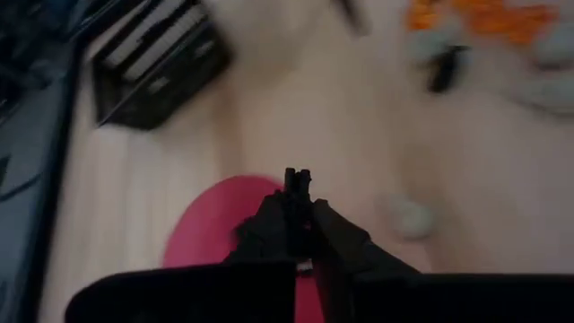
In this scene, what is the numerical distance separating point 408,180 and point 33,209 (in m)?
0.420

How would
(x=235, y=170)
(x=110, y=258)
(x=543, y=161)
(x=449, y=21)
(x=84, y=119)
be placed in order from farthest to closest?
(x=84, y=119) > (x=110, y=258) > (x=235, y=170) > (x=449, y=21) > (x=543, y=161)

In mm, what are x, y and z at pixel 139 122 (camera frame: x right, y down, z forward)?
(-152, -42, 294)

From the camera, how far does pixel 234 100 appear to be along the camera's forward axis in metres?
0.273

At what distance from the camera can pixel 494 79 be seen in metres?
0.173

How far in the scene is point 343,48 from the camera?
9.21 inches

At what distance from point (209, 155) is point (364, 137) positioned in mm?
141

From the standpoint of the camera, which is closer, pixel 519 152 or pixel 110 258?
pixel 519 152

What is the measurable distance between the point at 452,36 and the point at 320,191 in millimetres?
131

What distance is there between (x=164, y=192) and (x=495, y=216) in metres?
0.259

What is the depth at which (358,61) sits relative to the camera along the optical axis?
22.3 centimetres

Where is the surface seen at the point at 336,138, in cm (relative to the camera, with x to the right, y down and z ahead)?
(3.4, -1.8, 21.0)

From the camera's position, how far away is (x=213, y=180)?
252mm

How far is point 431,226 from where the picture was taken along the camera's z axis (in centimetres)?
15.9

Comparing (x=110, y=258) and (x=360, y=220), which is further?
(x=110, y=258)

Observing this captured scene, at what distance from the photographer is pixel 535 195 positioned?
146mm

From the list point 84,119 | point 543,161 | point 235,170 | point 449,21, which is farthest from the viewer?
point 84,119

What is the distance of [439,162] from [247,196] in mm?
122

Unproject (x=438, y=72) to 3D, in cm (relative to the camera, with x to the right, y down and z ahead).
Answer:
(9.2, -5.7, 17.8)

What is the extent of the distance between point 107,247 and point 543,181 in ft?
1.156

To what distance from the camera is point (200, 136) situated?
27.9cm

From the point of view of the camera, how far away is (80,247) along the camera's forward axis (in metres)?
0.311

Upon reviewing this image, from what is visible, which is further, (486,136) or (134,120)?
(134,120)
